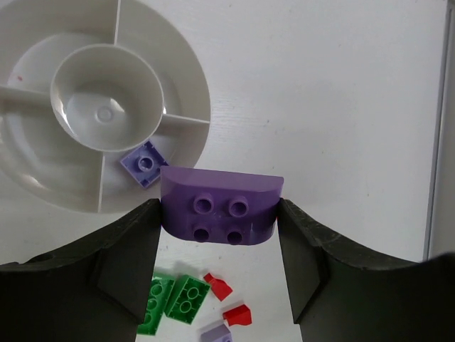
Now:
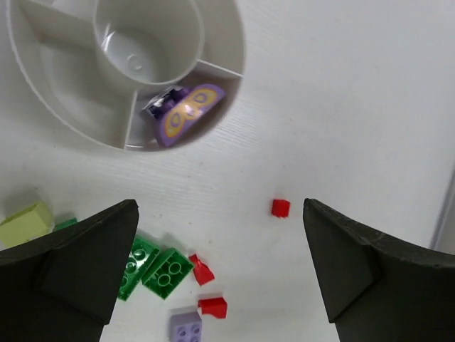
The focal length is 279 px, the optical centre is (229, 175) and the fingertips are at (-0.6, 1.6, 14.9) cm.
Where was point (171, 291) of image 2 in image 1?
[195, 314]
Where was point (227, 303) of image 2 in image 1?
[250, 309]
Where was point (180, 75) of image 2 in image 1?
[149, 137]
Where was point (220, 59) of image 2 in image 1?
[186, 99]
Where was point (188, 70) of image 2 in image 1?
[154, 130]
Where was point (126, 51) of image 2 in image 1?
[91, 106]
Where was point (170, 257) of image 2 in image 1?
[186, 284]
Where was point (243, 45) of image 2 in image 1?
[208, 91]
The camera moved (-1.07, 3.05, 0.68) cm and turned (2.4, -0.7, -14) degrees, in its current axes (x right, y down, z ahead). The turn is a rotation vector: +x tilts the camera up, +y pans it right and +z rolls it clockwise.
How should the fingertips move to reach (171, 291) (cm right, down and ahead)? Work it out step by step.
Match in image 1: (195, 314)
Lens distortion: small
Corrected for the turn = (195, 314) rotated by (-2.4, 0.7, 14) degrees = (163, 316)
Parallax in y = 316 − 291 = 25 px
Pixels from centre = 316 − 175 = 141 px
Depth = (focal length × move down − pixels from centre × move ahead) ÷ parallax = (279 × 3.05 − 141 × 0.68) ÷ 25 = (850.95 − 95.88) ÷ 25 = 755.07 ÷ 25 = 30.2 cm
Right of the camera = (x − centre x) × depth ÷ focal length = (171 − 229) × 30.2 ÷ 279 = -6.3 cm
Down from the camera = (y − centre y) × depth ÷ focal length = (291 − 175) × 30.2 ÷ 279 = 12.6 cm
Offset = (right, down, depth) − fingertips = (-6.3, 12.6, 30.2) − (-0.6, 1.6, 14.9) = (-5.7, 11.0, 15.3) cm
Between the fingers? no
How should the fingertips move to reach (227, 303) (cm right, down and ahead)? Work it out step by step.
Match in image 1: (250, 309)
Lens distortion: small
Corrected for the turn = (250, 309) rotated by (-2.4, 0.7, 14) degrees = (219, 325)
Parallax in y = 325 − 303 = 22 px
Pixels from centre = 325 − 175 = 150 px
Depth = (focal length × move down − pixels from centre × move ahead) ÷ parallax = (279 × 3.05 − 150 × 0.68) ÷ 22 = (850.95 − 102) ÷ 22 = 748.95 ÷ 22 = 34.0 cm
Right of the camera ≈ -0.2 cm
Down from the camera ≈ 15.8 cm
Offset = (right, down, depth) − fingertips = (-0.2, 15.8, 34.0) − (-0.6, 1.6, 14.9) = (0.4, 14.2, 19.1) cm
Between the fingers? no
